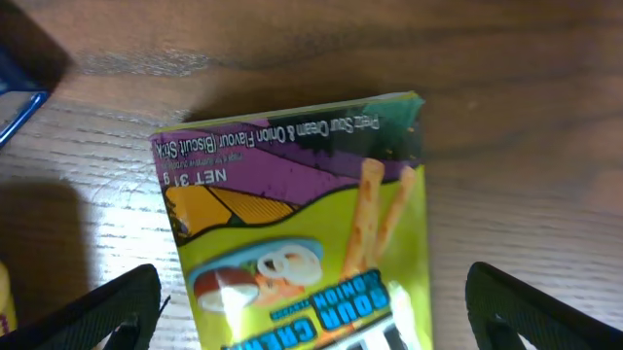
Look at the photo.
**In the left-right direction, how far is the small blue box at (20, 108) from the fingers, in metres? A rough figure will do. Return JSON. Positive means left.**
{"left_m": 0.10}

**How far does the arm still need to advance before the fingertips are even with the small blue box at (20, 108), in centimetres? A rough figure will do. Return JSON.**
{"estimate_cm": 3}

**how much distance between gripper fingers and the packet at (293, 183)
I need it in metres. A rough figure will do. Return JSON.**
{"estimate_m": 0.03}

